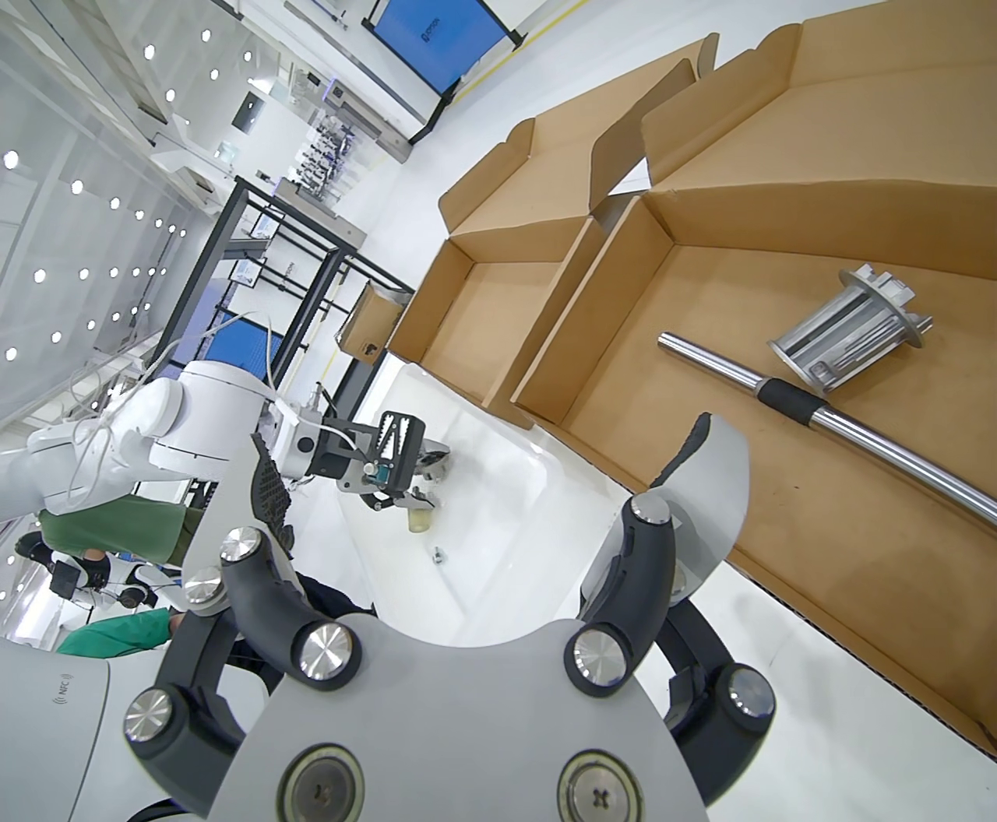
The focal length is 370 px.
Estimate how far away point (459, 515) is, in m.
0.43
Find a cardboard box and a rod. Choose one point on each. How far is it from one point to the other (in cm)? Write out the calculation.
Cardboard box: at (371, 321), depth ≈ 142.3 cm
Rod: at (808, 409), depth ≈ 20.3 cm
Difference across the image ≈ 66.2 cm
Depth difference = 142.3 − 20.3 = 122.0 cm
Distance = √(difference across the image² + depth difference²) = √(66.2² + 122.0²) = 138.8 cm
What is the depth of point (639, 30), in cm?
173.4
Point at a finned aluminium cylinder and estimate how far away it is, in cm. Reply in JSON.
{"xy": [863, 324], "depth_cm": 17.2}
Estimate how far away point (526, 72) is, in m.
2.65
